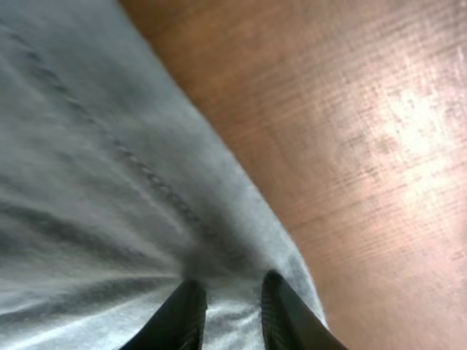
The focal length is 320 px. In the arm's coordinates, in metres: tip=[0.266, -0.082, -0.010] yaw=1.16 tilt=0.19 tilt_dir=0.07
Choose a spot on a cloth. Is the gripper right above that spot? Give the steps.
Cloth: at (93, 200)
Where the gripper would land: (231, 285)
Offset right in the picture ≈ -0.034 m
Offset up in the picture ≈ 0.033 m
Picture right, in the arm's axes = (cos(yaw), sin(yaw)) = (cos(1.16), sin(1.16)) = (0.399, 0.917)
Picture up, in the arm's axes = (-sin(yaw), cos(yaw)) = (-0.917, 0.399)
Move = offset right · picture right + offset up · picture up = -0.034 · (0.399, 0.917) + 0.033 · (-0.917, 0.399) = (-0.044, -0.018) m
Target = tip + move = (0.266, -0.082) + (-0.044, -0.018) = (0.222, -0.100) m
Length of the move = √((-0.044)² + (-0.018)²) = 0.048 m
Lined up (within 0.02 m)? 0.048 ≥ 0.02, so no
